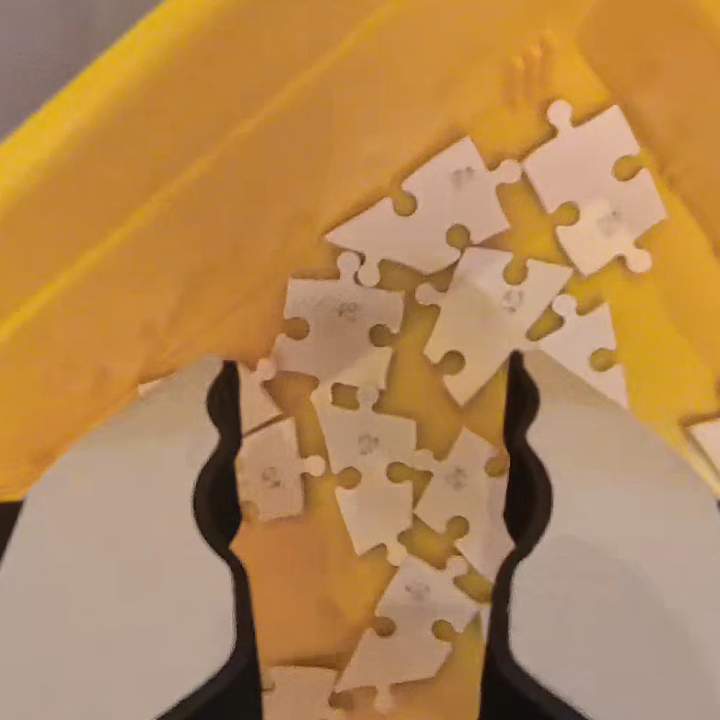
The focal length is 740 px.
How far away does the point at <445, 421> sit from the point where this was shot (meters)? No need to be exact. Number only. 0.18
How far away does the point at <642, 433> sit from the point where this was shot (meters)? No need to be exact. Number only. 0.10
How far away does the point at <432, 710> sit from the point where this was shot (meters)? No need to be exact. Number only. 0.19
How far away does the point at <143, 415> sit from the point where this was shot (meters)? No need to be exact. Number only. 0.11
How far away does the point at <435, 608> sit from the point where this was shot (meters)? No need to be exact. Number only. 0.18
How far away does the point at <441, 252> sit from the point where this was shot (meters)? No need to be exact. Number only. 0.18
